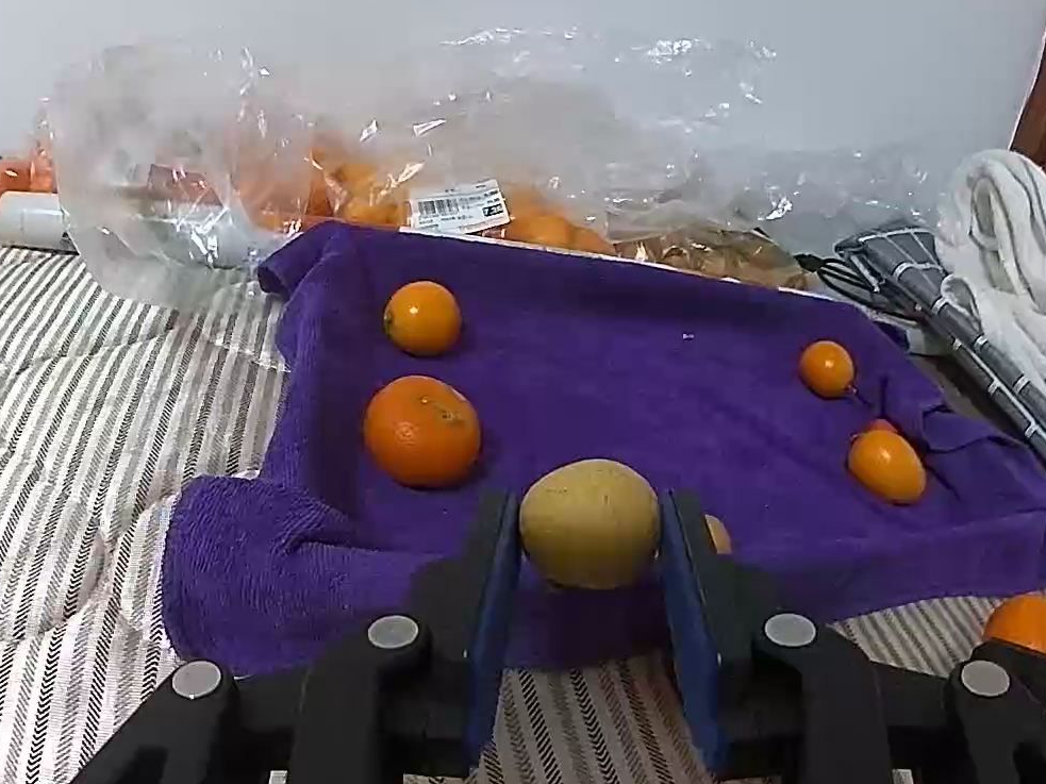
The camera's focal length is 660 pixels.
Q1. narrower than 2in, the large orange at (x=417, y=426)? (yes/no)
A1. yes

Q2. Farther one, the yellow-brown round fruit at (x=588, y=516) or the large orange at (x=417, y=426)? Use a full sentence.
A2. Between the yellow-brown round fruit at (x=588, y=516) and the large orange at (x=417, y=426), the one lying at greater depth is the large orange.

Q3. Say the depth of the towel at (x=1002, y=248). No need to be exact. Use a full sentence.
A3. As far as I can tell, the towel at (x=1002, y=248) is 17in from the camera.

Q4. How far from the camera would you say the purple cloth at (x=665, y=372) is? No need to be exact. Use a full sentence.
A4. Relative to the camera, the purple cloth at (x=665, y=372) sits at a depth of 13in.

